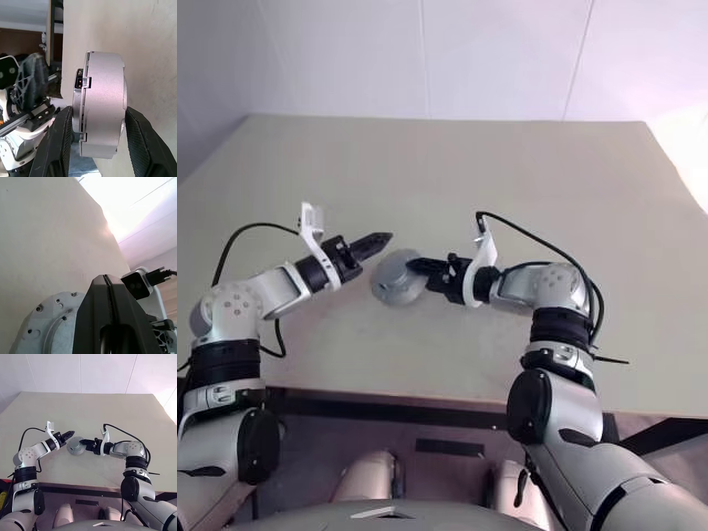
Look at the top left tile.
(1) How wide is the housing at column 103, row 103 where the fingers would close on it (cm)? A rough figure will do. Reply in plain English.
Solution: The width across the housing at column 103, row 103 works out to 3 cm.
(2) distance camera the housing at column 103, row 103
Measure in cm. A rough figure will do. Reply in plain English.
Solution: The range from the camera to the housing at column 103, row 103 is 9 cm.
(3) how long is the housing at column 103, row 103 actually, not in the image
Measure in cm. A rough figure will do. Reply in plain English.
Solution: From one end to the other, the housing at column 103, row 103 is roughly 8 cm.
